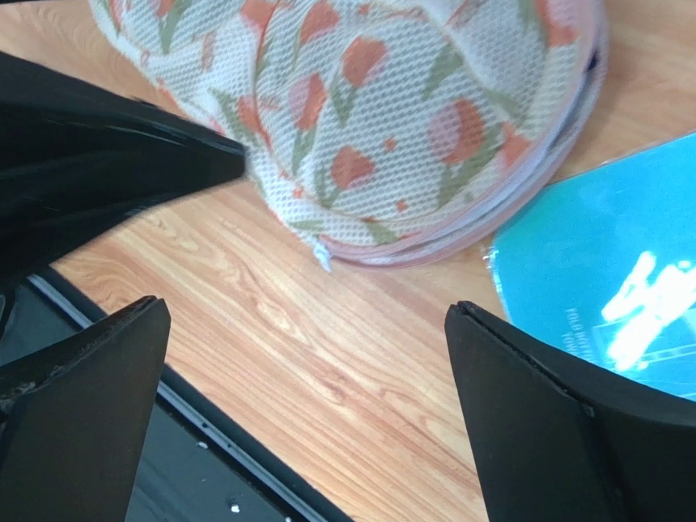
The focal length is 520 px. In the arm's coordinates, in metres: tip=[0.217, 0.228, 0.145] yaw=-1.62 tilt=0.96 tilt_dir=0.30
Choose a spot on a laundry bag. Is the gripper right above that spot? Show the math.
Laundry bag: at (397, 73)
Going straight down, the gripper lands at: (422, 279)
Gap right in the image ≈ 0.005 m, ignoring height (the point only appears left of the landing spot because of the viewpoint)
Gap up in the image ≈ 0.089 m
Image right, in the arm's axes = (cos(yaw), sin(yaw)) = (cos(-1.62), sin(-1.62)) = (-0.049, -0.999)
Image up, in the arm's axes = (-sin(yaw), cos(yaw)) = (0.999, -0.049)
Move = gap right · image right + gap up · image up = 0.005 · (-0.049, -0.999) + 0.089 · (0.999, -0.049) = (0.089, -0.009) m
Target = tip + move = (0.217, 0.228) + (0.089, -0.009) = (0.306, 0.219) m
Distance to move = √(0.089² + (-0.009)²) = 0.089 m
Lined up (within 0.02 m)? 0.089 ≥ 0.02, so no
